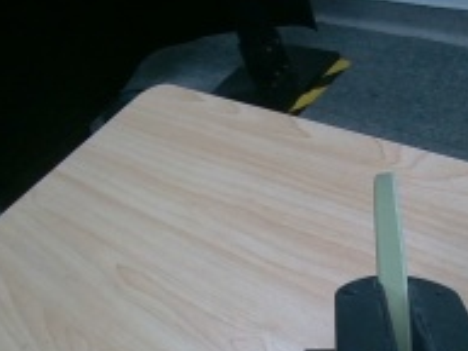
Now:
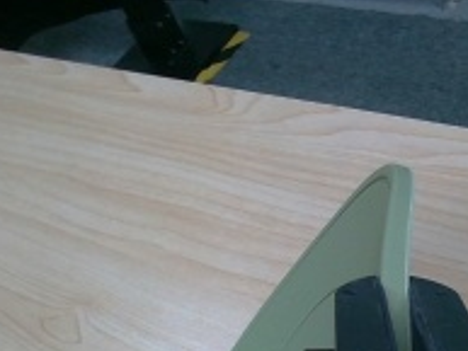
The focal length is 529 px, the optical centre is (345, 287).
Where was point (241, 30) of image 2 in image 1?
[342, 58]
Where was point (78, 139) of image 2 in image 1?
[255, 176]
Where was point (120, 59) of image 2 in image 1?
[226, 78]
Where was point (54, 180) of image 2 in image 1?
[235, 212]
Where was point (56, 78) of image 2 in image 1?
[230, 117]
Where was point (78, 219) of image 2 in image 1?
[260, 250]
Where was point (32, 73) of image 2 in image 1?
[208, 111]
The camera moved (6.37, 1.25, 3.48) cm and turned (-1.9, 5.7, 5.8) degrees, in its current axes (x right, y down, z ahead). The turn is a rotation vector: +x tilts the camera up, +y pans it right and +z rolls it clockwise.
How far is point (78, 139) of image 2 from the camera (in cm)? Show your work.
In image 1: (255, 176)
Lens distortion: small
Without the rotation = (255, 176) rotated by (1.9, -5.7, -5.8) degrees = (187, 167)
Disparity in x = 187 − 78 = 109 px
Pixels from centre = 187 − 345 = -158 px
Depth = (focal length × move right − pixels from centre × move ahead) ÷ disparity = (529 × 6.37 − (-158) × 3.48) ÷ 109 = (3369.73 − (-549.84)) ÷ 109 = 3919.57 ÷ 109 = 36.0 cm
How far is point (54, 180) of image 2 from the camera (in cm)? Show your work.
In image 1: (235, 212)
Lens distortion: small
Without the rotation = (235, 212) rotated by (1.9, -5.7, -5.8) degrees = (170, 206)
Disparity in x = 170 − 54 = 116 px
Pixels from centre = 170 − 345 = -175 px
Depth = (focal length × move right − pixels from centre × move ahead) ÷ disparity = (529 × 6.37 − (-175) × 3.48) ÷ 116 = (3369.73 − (-609)) ÷ 116 = 3978.73 ÷ 116 = 34.3 cm
